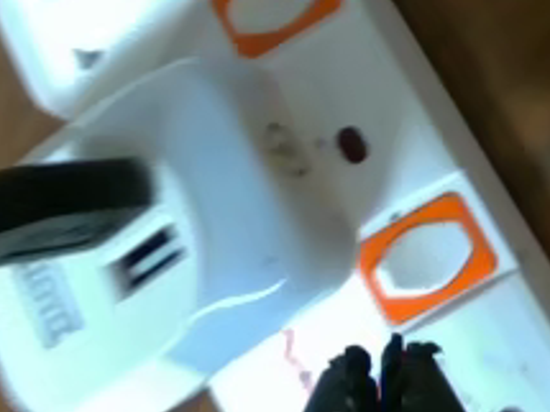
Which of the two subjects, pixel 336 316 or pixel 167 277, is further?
pixel 336 316

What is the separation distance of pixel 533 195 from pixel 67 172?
0.285 ft

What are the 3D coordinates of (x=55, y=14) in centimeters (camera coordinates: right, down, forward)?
(-4.5, -3.9, 17.2)

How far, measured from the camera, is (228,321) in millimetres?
125

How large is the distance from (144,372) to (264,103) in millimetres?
45

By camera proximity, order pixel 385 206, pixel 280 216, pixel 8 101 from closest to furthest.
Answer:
pixel 280 216, pixel 385 206, pixel 8 101

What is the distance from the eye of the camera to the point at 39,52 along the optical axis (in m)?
0.174

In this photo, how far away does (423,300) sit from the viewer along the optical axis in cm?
14.3

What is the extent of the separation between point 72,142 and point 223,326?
0.124 feet

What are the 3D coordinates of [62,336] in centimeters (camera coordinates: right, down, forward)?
(-3.3, 2.0, 13.8)

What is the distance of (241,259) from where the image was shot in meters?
0.121

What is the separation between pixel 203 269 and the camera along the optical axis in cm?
12.2

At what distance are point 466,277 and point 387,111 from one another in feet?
0.105

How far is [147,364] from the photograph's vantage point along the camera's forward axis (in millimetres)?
131

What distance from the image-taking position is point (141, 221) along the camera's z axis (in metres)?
0.127

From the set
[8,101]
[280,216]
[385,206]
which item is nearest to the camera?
[280,216]

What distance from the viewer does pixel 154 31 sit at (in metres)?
0.160

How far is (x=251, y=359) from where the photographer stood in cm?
16.1

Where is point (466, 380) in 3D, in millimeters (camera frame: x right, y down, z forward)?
(33, 29, 140)

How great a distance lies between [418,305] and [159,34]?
0.070 m

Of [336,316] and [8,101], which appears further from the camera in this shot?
[8,101]

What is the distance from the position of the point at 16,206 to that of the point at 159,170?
0.022m
